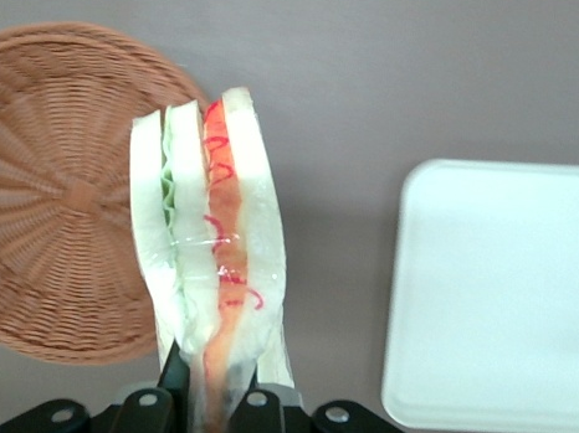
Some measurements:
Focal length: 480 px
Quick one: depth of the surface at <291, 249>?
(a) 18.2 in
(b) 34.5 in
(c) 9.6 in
a
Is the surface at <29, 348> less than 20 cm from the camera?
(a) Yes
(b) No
b
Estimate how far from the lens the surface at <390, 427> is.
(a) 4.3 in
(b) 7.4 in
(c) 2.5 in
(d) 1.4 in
a
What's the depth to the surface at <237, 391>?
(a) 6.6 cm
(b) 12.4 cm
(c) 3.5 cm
b
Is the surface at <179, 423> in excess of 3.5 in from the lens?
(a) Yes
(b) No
a
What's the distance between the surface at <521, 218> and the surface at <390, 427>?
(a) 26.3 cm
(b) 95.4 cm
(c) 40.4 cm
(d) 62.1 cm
c
